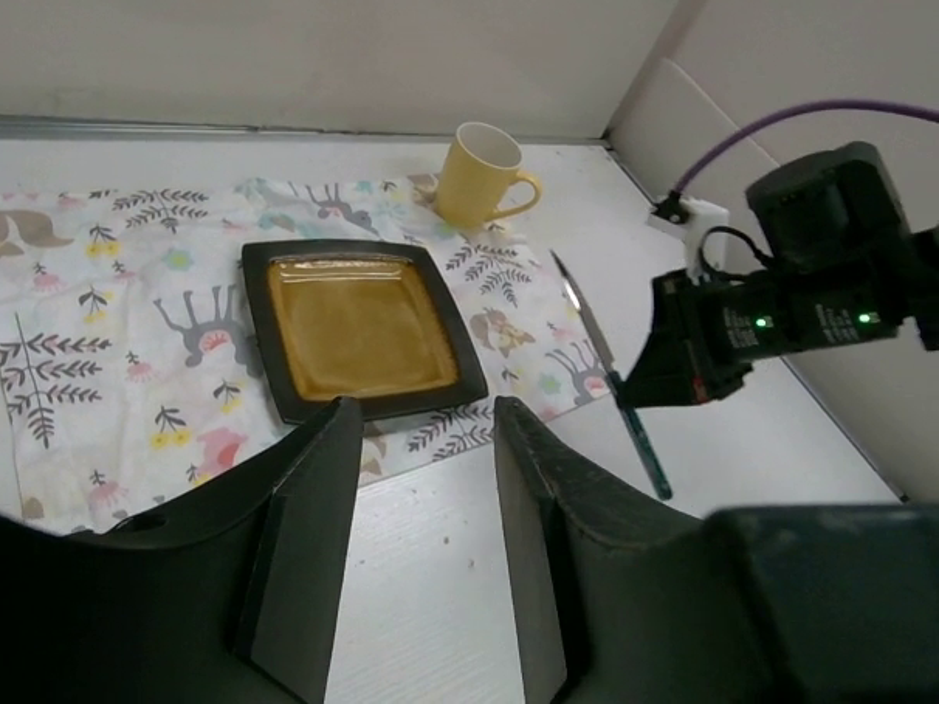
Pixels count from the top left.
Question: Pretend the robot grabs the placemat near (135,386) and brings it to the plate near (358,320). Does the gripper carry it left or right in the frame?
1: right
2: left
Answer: 1: right

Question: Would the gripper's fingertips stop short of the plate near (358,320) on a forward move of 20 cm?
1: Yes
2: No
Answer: 1: Yes

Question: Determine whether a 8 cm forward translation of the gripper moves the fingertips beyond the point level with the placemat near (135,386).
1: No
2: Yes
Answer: 1: No

